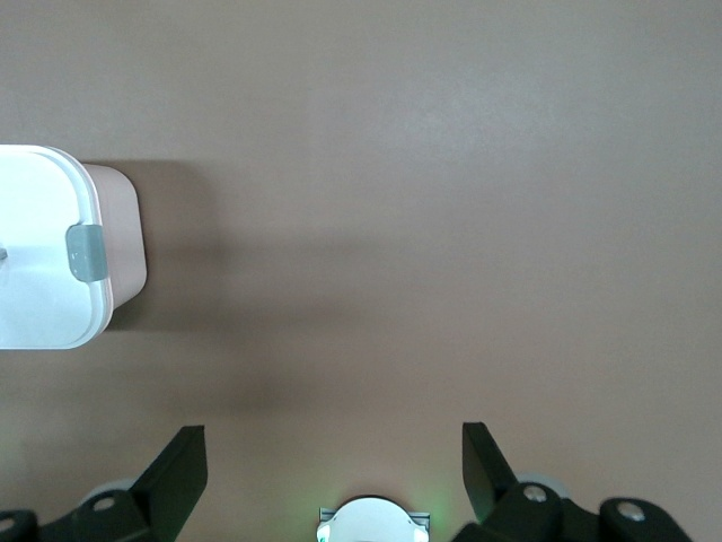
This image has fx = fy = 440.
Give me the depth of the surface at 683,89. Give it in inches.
approximately 22.1 in

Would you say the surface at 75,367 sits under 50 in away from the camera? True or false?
true

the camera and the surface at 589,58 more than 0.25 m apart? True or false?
true

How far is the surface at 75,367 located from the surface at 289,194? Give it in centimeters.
approximately 46.0 cm

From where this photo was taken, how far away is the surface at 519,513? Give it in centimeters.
approximately 9.8 cm

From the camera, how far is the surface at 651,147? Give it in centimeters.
approximately 58.1 cm

